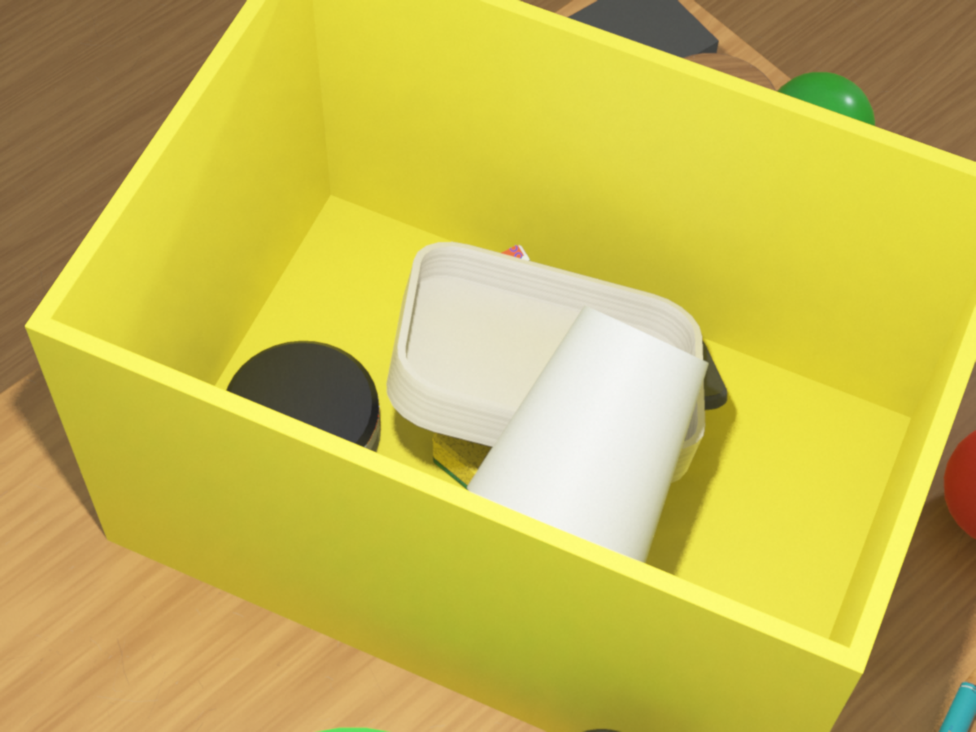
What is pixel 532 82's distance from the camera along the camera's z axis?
2.986 ft

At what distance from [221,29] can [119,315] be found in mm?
1294

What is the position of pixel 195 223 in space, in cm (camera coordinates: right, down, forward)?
(-14.6, -7.1, 89.5)

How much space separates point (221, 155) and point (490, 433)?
194 millimetres

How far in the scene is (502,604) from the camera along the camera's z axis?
2.640ft

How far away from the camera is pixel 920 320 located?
0.93 metres

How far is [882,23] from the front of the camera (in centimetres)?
210.8

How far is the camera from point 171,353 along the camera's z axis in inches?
36.62

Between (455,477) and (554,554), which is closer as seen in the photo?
(554,554)

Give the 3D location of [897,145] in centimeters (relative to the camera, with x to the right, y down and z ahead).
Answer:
(19.0, -10.3, 83.6)

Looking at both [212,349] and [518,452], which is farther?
[212,349]

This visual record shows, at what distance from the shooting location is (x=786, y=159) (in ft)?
2.87

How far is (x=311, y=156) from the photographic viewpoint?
1021 millimetres

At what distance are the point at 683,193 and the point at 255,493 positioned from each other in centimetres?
27.8

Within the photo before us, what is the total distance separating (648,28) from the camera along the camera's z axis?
1035mm

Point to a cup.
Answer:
(598,435)

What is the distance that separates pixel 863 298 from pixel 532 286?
0.571ft

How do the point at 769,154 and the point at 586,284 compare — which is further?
the point at 586,284
